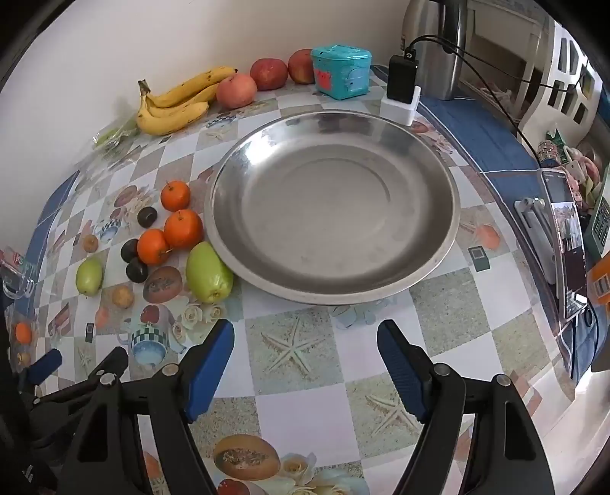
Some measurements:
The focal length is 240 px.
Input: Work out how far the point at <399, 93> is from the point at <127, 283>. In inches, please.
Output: 16.5 in
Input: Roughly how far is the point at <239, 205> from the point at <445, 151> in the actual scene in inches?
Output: 10.4 in
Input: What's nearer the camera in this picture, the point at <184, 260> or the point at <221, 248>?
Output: the point at <221, 248>
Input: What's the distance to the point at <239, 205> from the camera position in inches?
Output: 8.7 in
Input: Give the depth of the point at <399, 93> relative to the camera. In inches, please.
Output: 9.5 in
